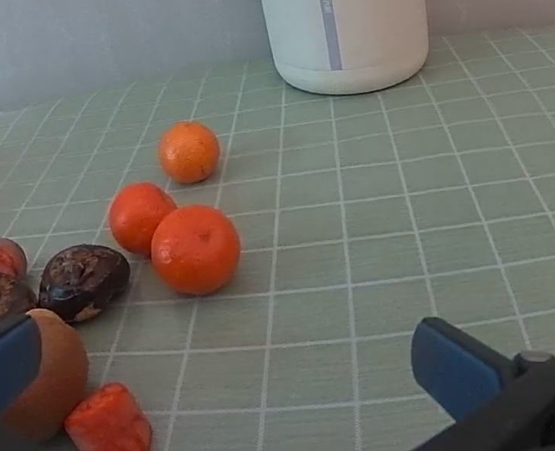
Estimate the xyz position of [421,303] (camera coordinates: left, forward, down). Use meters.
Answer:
(-0.065, 0.253, 0.036)

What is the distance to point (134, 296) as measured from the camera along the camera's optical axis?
0.289 meters

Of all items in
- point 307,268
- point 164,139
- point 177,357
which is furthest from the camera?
point 164,139

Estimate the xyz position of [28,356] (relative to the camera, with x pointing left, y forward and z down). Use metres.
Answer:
(0.055, 0.116, 0.030)

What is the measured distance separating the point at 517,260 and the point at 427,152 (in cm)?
11.1

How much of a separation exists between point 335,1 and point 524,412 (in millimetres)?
358

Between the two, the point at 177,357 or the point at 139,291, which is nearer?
the point at 177,357

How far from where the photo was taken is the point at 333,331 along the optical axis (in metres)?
0.250

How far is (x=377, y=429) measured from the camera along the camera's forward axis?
0.673ft

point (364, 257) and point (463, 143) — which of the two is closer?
point (364, 257)

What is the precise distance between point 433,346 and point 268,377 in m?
0.129

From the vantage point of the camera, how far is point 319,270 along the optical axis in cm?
28.3

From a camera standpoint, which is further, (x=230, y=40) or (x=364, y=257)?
(x=230, y=40)

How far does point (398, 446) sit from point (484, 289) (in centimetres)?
9.0

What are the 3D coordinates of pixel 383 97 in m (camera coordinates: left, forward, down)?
(-0.081, 0.418, -0.095)

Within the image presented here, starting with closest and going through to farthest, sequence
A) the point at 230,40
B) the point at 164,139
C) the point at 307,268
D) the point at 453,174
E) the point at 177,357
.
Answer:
the point at 177,357 < the point at 307,268 < the point at 453,174 < the point at 164,139 < the point at 230,40

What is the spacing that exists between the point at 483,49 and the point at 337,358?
33.6cm

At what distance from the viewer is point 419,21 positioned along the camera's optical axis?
0.415m

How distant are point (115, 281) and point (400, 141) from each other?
0.200m

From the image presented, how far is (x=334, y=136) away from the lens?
1.264 ft

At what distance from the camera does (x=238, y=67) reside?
0.522 metres

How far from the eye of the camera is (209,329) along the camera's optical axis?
0.862 feet

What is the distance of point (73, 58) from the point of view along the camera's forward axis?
554 mm
